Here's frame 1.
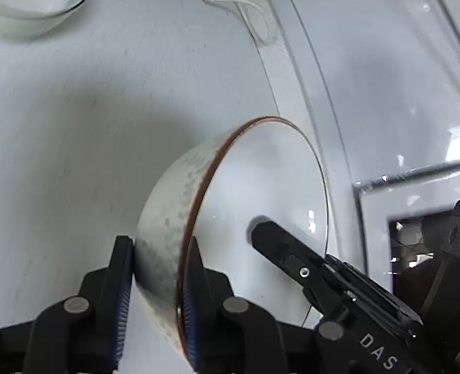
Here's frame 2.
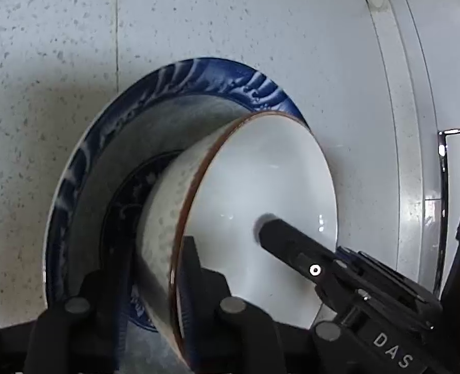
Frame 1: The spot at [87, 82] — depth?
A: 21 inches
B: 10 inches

B: 10 inches

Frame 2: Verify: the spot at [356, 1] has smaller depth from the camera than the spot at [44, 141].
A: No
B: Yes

A: No

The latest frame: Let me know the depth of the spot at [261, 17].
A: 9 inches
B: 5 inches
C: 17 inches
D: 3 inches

A: 9 inches

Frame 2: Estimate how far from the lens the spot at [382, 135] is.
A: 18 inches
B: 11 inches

A: 18 inches

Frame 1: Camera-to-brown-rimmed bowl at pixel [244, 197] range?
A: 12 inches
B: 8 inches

B: 8 inches

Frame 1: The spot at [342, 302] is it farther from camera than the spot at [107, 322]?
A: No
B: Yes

B: Yes

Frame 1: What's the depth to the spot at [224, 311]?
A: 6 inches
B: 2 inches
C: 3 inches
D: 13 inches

C: 3 inches

